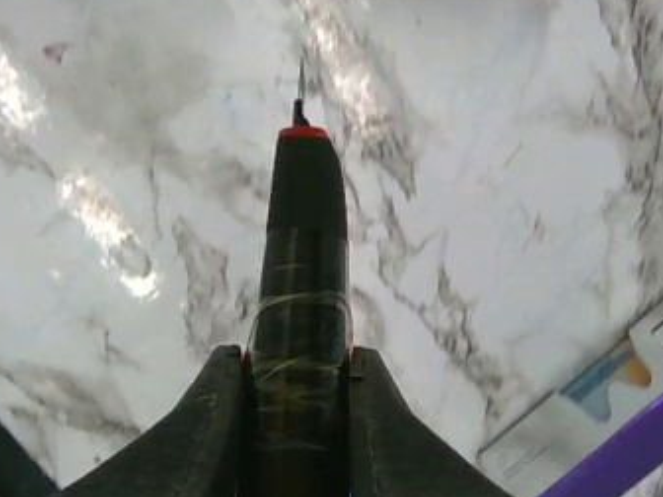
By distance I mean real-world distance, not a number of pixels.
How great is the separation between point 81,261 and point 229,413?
9.09 inches

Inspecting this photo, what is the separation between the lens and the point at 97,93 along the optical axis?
290mm

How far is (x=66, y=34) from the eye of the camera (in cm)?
27.9

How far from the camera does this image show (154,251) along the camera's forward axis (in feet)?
1.06

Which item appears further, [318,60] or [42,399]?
[42,399]

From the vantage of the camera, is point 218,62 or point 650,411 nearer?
point 218,62

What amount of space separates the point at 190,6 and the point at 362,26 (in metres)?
0.07

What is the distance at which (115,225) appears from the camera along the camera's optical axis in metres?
0.32

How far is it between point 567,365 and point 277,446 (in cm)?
33.9

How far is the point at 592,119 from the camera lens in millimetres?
343

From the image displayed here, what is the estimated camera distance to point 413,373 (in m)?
0.39

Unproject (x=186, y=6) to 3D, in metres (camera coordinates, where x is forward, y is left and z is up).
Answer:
(0.284, 0.053, 0.088)

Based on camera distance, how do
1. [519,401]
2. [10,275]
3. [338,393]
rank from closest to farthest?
[338,393] < [10,275] < [519,401]

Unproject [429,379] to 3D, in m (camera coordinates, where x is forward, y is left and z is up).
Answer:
(0.388, -0.049, -0.066)

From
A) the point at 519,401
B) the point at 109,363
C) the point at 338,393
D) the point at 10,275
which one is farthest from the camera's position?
the point at 519,401

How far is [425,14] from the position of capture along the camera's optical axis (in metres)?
0.31

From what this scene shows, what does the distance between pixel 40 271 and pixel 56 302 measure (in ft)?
0.05

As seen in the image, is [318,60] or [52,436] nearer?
[318,60]

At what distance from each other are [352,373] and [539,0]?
0.24 m

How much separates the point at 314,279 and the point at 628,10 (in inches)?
9.38

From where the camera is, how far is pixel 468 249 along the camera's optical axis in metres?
0.36

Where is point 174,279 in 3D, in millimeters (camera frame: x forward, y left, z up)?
(332, 67, -13)

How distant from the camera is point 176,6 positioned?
0.28 metres
